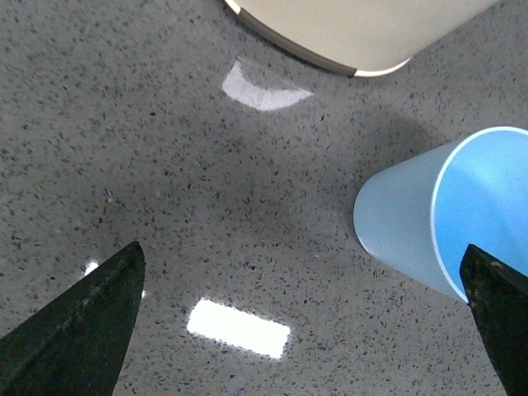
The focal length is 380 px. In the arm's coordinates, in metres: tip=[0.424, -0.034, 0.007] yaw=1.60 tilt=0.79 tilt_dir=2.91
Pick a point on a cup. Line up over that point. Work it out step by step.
Cup: at (487, 190)
Going straight down, the gripper lands at: (228, 271)
Gap right in the image: about 0.126 m
Gap up in the image: about 0.043 m
Image right, in the arm's axes = (cos(yaw), sin(yaw)) = (cos(1.60), sin(1.60)) = (-0.029, 1.000)
Image up, in the arm's axes = (-sin(yaw), cos(yaw)) = (-1.000, -0.029)
Move = gap right * image right + gap up * image up = 0.126 * (-0.029, 1.000) + 0.043 * (-1.000, -0.029) = (-0.047, 0.125) m
New position = tip + move = (0.424, -0.034) + (-0.047, 0.125) = (0.377, 0.091) m
Length of the move = sqrt((-0.047)^2 + 0.125^2) = 0.134 m
Lined up before moving (within 0.02 m)? 0.134 >= 0.02, so no
